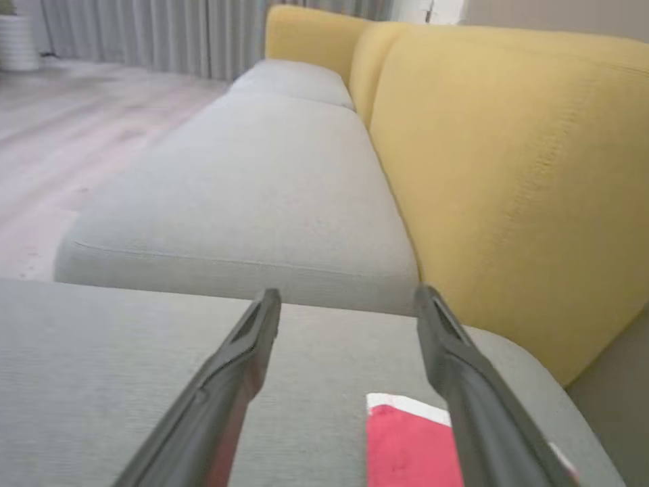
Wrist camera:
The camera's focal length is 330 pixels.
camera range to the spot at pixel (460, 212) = 482 millimeters
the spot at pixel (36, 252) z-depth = 929 millimeters
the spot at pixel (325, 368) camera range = 294 millimeters
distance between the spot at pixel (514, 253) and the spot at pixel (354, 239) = 233 millimeters
